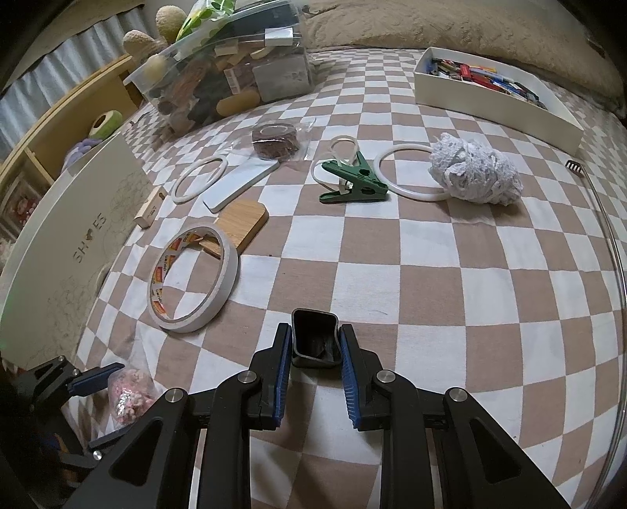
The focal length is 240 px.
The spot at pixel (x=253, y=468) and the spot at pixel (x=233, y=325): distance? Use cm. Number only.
8.9
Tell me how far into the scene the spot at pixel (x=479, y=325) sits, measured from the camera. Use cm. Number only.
11.1
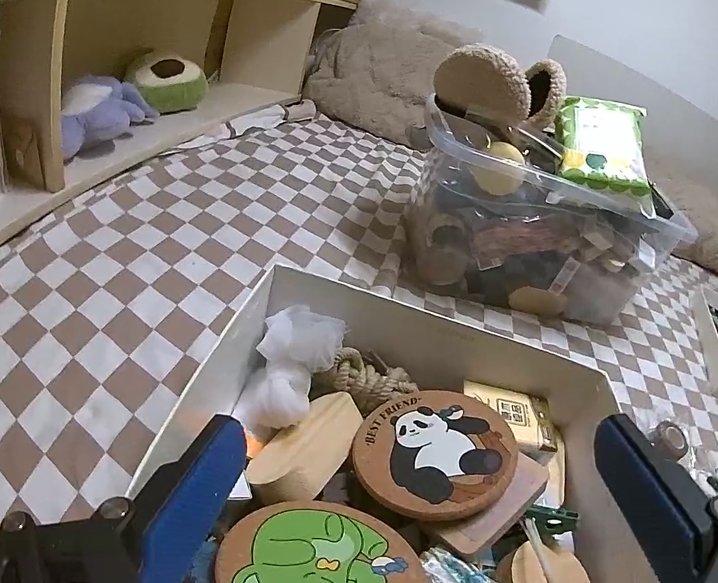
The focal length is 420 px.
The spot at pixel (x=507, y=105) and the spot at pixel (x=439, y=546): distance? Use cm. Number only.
41.0
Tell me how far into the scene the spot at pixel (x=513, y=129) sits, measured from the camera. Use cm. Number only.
41.4
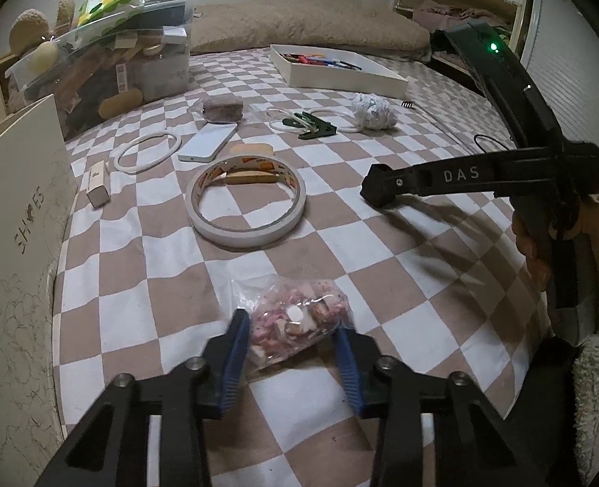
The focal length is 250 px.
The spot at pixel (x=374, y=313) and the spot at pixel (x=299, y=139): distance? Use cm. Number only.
20.4
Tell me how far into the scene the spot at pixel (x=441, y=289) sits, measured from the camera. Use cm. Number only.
15.0
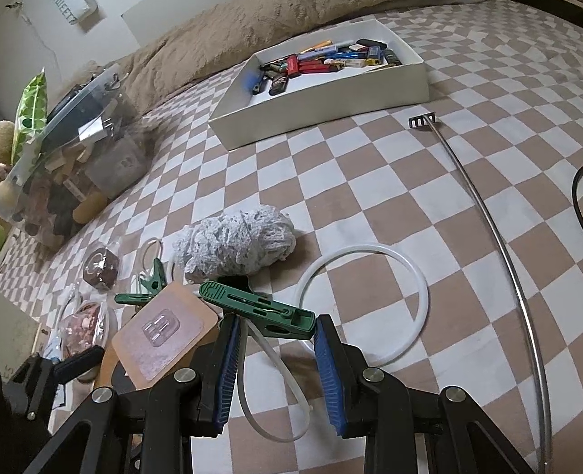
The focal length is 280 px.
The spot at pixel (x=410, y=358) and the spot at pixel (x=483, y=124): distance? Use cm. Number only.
22.7
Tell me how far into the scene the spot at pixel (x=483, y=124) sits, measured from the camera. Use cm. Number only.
20.7
